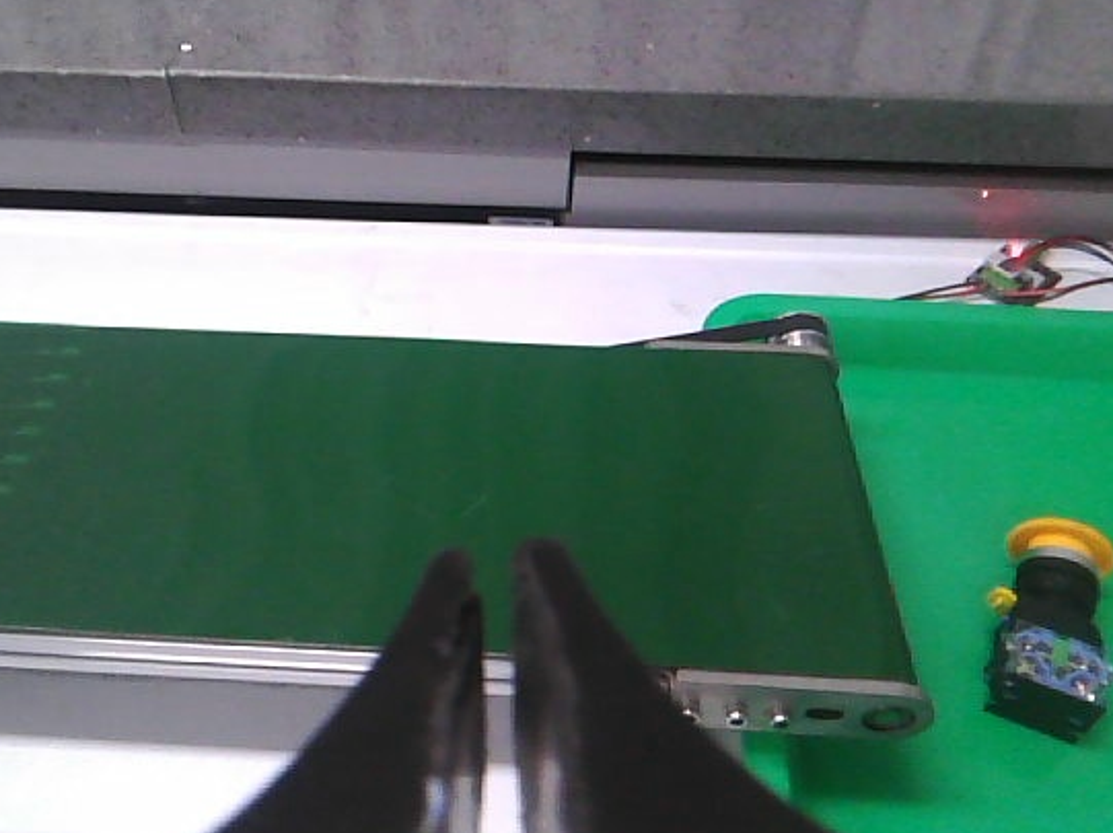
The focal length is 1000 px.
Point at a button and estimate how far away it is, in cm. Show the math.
Pixel: (1050, 628)
Edges: (1039, 731), (1077, 523)
Size in the image = √((1077 − 1039)² + (731 − 523)²) = 211 px
Physical size ≈ 8.0 cm
Depth = focal length × physical size / size in the image = 1000 × 8.0 / 211 = 37.9 cm
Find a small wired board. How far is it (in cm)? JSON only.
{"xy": [1013, 270], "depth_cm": 54.7}
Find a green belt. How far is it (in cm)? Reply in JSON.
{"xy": [352, 474], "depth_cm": 37.8}
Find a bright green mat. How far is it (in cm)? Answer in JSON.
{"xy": [998, 435], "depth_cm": 47.4}
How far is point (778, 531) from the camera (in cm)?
35.5
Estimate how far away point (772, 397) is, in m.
0.403
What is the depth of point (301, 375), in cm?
41.7
